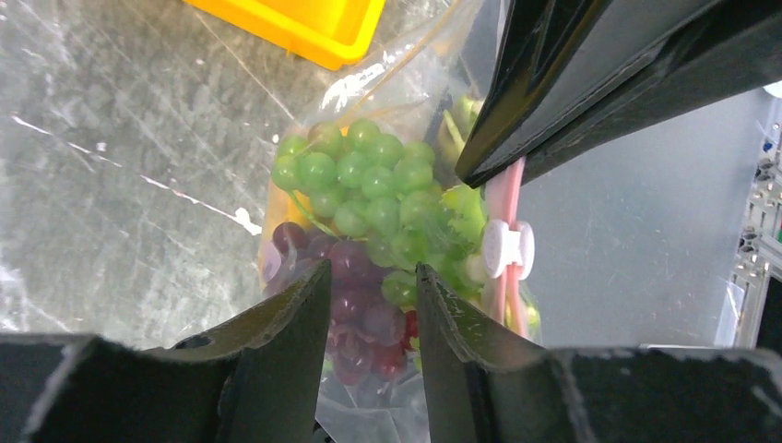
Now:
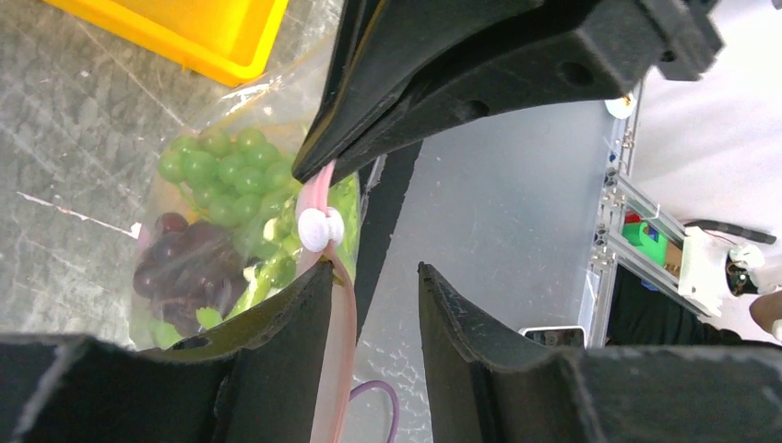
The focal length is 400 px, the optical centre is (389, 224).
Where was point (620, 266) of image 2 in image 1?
[773, 279]
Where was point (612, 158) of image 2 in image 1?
[767, 147]
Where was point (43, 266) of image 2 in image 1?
[160, 246]
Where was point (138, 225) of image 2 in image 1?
[242, 211]
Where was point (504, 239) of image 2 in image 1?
[625, 240]
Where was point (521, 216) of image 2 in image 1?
[646, 214]
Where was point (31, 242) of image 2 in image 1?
[151, 223]
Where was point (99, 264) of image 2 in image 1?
[206, 247]
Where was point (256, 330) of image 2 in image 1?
on the gripper
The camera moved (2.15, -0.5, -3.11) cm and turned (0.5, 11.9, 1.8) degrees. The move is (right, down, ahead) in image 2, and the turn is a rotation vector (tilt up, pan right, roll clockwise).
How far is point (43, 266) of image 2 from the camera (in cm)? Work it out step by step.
Same point in image 1: (160, 246)
Lens distortion: small
With the camera's turn undone = (160, 246) rotated by (-0.5, -11.9, -1.8) degrees = (34, 263)
Disparity in x = 34 - 43 = -9 px, too small to triangulate
Estimated depth ~ 32.3 cm
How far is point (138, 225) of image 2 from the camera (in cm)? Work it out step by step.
Same point in image 1: (242, 211)
Lens distortion: small
With the camera's turn undone = (242, 211) rotated by (-0.5, -11.9, -1.8) degrees = (138, 220)
Disparity in y = 220 - 225 = -5 px, too small to triangulate
Estimated depth ~ 35.9 cm
